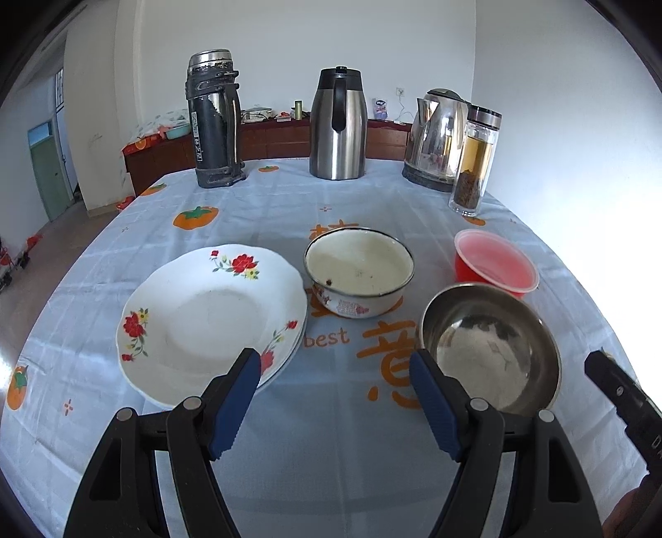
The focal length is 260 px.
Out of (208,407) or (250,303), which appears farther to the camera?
(250,303)

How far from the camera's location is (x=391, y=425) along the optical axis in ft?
0.547

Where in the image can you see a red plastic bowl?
(495,261)

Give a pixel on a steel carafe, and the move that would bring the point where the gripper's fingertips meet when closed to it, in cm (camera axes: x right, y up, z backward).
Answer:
(338, 124), offset (1.0, 34.4, -29.1)

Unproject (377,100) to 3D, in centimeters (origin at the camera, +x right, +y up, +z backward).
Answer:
(43.3, 180.9, -198.6)

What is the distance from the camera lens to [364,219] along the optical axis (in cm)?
39.3

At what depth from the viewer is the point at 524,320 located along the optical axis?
17.4cm

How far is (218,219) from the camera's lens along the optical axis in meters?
0.392

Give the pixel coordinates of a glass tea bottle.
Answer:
[476, 162]

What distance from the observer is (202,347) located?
0.195 m

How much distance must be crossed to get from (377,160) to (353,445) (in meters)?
0.730

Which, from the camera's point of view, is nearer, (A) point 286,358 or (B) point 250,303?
(A) point 286,358

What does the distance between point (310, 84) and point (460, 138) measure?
217.3 cm

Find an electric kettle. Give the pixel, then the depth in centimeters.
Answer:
[439,137], 47.5 centimeters

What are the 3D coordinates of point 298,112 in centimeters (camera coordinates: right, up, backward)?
(-31.3, 153.3, -186.7)

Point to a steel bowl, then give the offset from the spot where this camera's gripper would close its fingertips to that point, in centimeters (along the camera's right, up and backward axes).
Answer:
(488, 348), offset (12.9, -1.8, -4.8)

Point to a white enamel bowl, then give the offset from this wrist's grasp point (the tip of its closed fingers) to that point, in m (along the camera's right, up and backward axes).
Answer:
(359, 269), offset (0.030, 0.053, -0.164)

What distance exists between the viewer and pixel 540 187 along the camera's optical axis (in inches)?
51.98

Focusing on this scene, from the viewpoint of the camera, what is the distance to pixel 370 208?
424mm

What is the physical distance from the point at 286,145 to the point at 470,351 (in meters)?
2.225

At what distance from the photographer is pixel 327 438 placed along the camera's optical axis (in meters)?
0.159

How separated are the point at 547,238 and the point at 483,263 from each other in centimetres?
173.8

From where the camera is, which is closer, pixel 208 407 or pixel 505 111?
pixel 208 407
